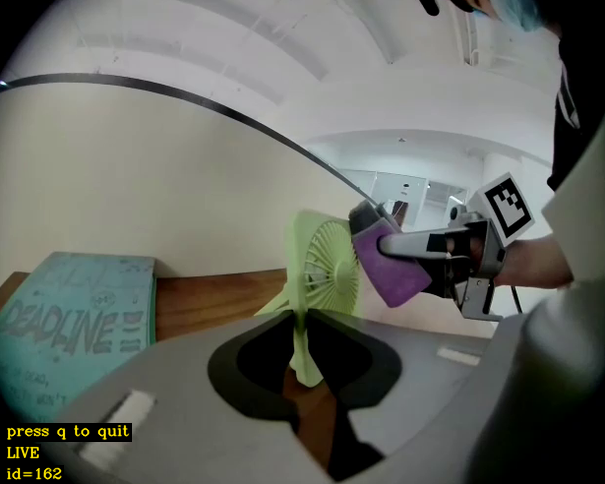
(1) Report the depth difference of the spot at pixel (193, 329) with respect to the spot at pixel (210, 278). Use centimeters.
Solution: -9.2 centimeters
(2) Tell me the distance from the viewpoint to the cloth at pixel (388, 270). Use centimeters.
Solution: 16.2 centimeters
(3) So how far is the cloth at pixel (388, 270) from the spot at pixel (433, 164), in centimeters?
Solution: 398.3 centimeters
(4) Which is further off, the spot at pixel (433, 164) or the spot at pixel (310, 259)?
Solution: The spot at pixel (433, 164)
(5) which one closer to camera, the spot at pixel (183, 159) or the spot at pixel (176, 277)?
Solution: The spot at pixel (183, 159)
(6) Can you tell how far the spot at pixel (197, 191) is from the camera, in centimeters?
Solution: 17.1 centimeters
